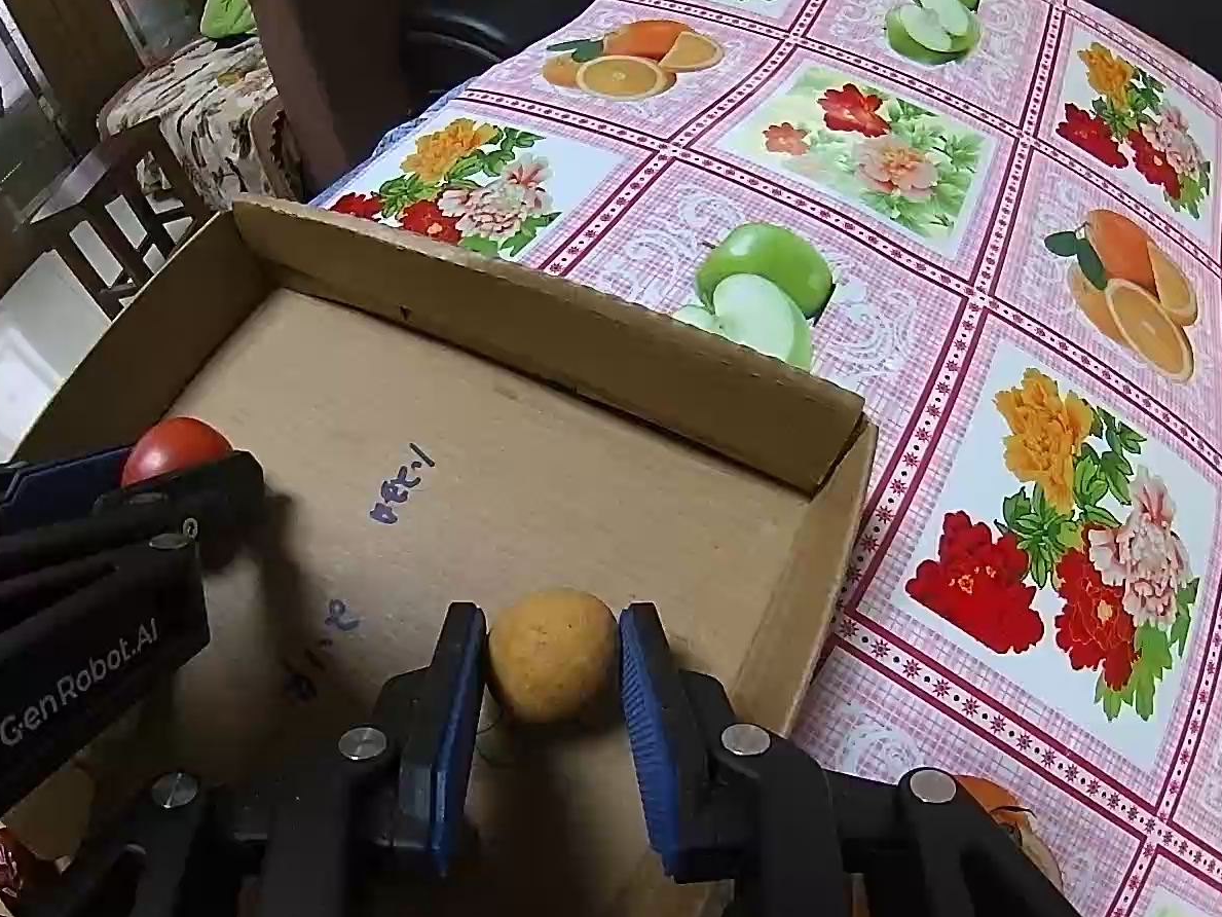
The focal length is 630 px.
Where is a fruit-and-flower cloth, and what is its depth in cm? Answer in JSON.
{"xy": [941, 163], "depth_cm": 20.1}
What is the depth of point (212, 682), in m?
0.140
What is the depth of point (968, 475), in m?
0.144
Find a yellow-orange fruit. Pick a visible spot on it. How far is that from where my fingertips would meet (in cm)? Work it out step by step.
Where the fingertips would meet: at (552, 634), depth ≈ 12.9 cm
Yellow-orange fruit: at (550, 651), depth ≈ 10.9 cm
Forward = object depth - fingertip depth = 10.9 - 12.9 = -2.0 cm
Right of the fingertips ≈ -0.1 cm
Down from the fingertips ≈ -0.3 cm
Total distance = √(forward² + right² + down²) = √((-2.0)² + (-0.1)² + (-0.3)²) = 2.0 cm
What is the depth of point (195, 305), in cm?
18.7
